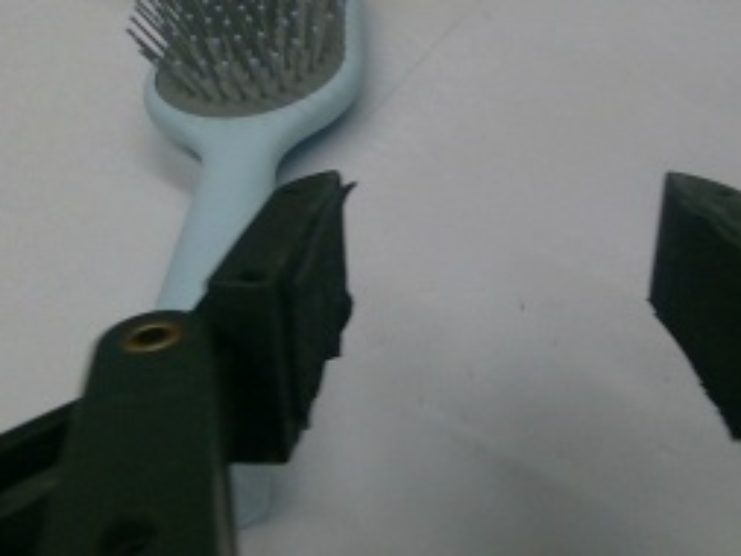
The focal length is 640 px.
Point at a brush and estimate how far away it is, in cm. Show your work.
Location: (247, 30)
Edges: (151, 117), (355, 95)
Span in pixels = √((355 − 151)² + (117 − 95)²) = 205 px
Real span ≈ 6.2 cm
Depth = focal length × real span ÷ span in pixels = 640 × 6.2 ÷ 205 = 19.4 cm
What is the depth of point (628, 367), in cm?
14.7
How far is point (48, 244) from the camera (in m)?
0.182
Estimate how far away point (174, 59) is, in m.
0.197
